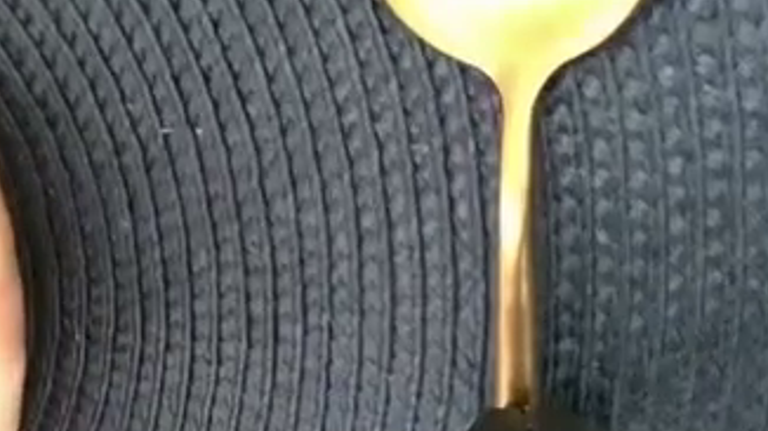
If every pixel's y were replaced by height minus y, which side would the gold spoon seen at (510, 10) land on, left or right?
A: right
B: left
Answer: A: right
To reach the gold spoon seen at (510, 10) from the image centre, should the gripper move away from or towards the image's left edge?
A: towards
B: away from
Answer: B: away from
